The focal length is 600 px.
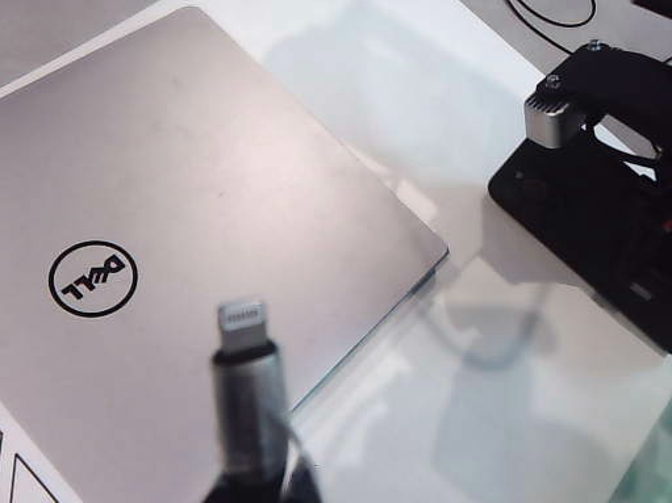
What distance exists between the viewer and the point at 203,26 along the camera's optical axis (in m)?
0.373

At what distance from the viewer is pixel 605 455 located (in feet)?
1.126

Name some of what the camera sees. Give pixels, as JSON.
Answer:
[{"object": "plug", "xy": [243, 319]}]

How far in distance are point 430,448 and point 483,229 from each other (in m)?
0.145

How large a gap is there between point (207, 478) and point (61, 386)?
0.252ft

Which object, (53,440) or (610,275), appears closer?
(53,440)

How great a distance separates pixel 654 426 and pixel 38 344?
340 millimetres

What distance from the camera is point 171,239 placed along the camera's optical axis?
0.308 metres

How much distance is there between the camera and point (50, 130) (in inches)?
12.43

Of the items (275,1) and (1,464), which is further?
(275,1)

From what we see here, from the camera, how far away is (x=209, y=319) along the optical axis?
29.7cm

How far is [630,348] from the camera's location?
1.239ft

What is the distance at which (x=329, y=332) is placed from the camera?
31.1cm

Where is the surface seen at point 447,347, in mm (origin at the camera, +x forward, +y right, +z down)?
(346, 64, 55)

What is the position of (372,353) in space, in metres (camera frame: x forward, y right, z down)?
(0.332, 0.020, 0.057)

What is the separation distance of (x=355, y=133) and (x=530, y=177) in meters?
0.114

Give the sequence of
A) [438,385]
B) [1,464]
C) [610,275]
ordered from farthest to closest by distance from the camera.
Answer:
[610,275], [438,385], [1,464]

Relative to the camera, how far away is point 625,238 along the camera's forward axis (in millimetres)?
346
